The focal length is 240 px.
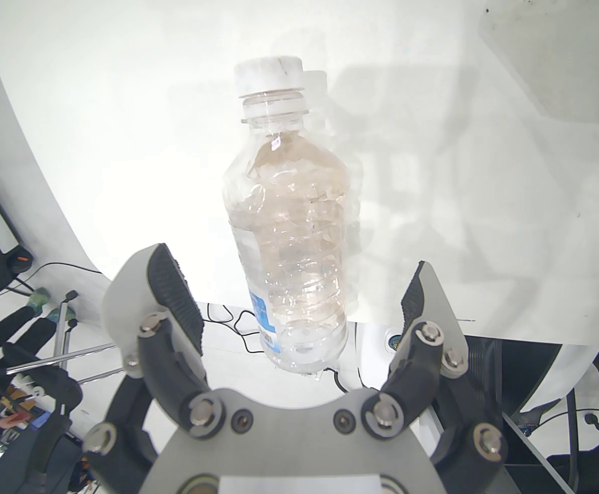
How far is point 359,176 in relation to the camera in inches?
5.97

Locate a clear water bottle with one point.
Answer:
(290,234)

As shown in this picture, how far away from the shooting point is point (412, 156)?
5.50 inches

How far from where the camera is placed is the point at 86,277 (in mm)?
1333

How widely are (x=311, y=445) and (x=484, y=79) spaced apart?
168 millimetres

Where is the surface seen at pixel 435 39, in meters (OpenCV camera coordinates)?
(0.065, -0.099, 0.110)

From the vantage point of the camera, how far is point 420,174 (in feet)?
0.472

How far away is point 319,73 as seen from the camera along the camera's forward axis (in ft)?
0.418

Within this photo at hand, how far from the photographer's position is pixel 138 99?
0.502ft

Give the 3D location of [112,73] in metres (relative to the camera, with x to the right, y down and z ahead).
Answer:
(-0.122, -0.113, 0.147)

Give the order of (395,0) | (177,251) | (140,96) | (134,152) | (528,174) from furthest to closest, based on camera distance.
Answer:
(177,251)
(134,152)
(140,96)
(528,174)
(395,0)

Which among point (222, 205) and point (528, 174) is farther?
point (222, 205)

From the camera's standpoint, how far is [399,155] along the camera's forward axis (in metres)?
0.141

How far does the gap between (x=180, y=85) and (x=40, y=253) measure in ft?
6.164

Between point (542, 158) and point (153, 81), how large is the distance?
234 mm

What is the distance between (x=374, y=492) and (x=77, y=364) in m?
2.759

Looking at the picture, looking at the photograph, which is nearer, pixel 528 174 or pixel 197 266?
pixel 528 174

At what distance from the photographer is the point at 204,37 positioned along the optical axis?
12.8 cm
